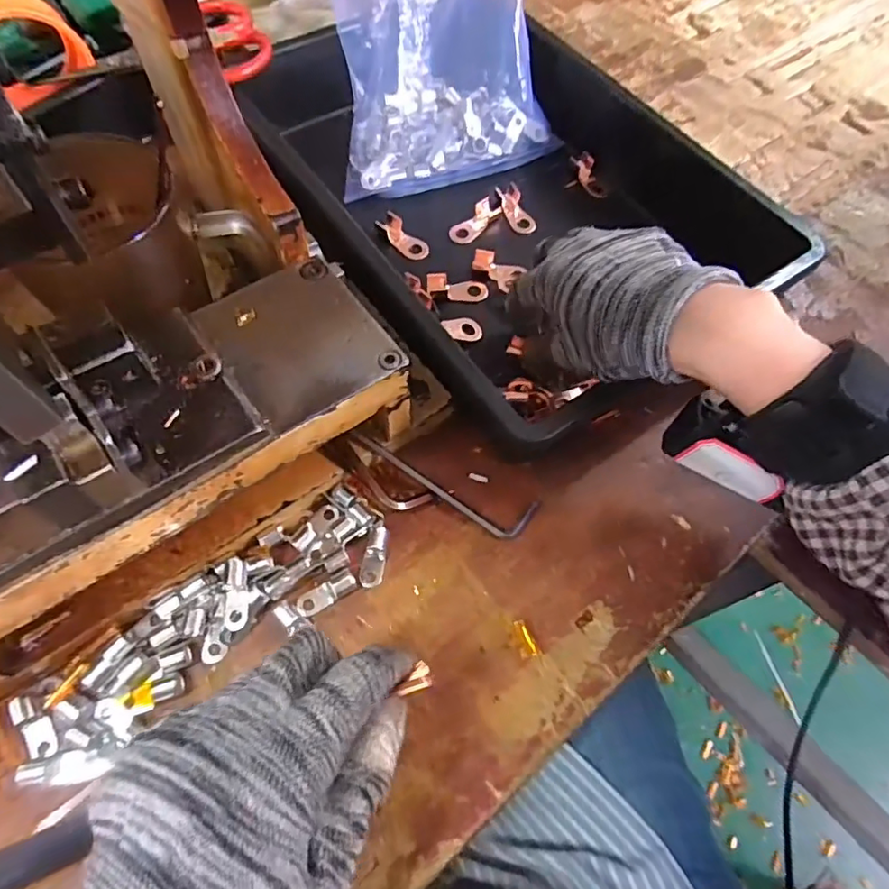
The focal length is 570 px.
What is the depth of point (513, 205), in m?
0.43
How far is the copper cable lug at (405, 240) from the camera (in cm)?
41.3
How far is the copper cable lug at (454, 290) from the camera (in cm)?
39.1
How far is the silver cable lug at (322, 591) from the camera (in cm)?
29.8
